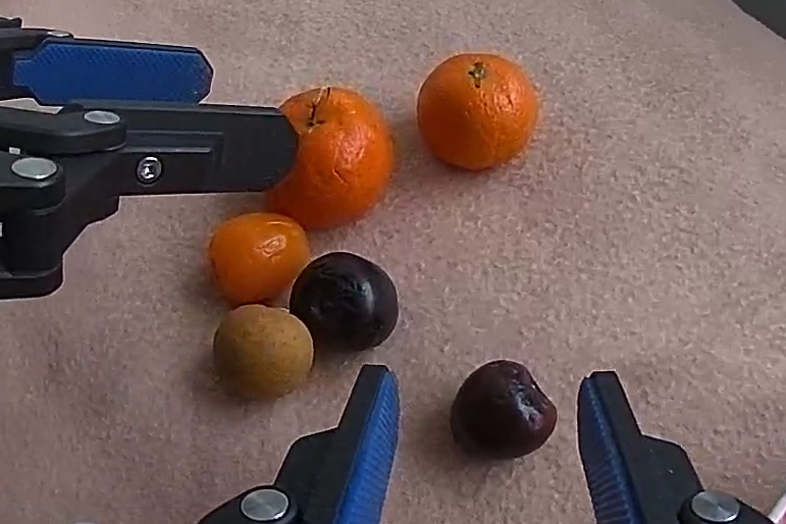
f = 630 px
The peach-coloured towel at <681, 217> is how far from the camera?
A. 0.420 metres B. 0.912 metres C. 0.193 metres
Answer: C
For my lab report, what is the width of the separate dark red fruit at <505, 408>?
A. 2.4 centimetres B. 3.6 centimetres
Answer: A
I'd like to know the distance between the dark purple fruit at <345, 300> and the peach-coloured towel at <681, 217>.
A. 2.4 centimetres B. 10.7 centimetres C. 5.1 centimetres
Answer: B
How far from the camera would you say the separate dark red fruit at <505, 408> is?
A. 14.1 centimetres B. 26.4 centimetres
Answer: A
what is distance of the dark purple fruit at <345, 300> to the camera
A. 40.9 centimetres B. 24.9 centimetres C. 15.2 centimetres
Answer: C
